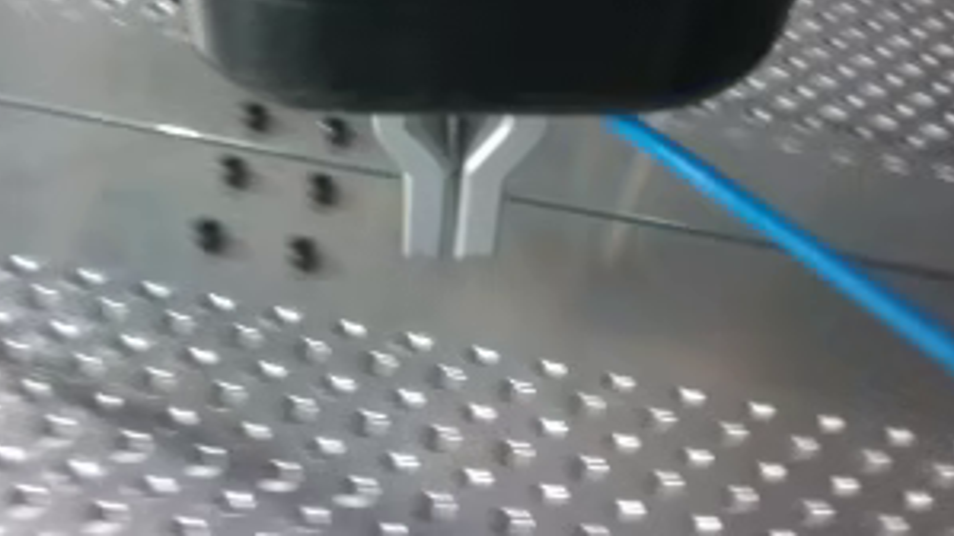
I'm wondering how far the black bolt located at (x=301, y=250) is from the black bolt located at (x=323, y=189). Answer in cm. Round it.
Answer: 3 centimeters
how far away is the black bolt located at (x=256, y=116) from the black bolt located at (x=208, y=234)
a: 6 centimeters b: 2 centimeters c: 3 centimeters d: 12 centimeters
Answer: a: 6 centimeters
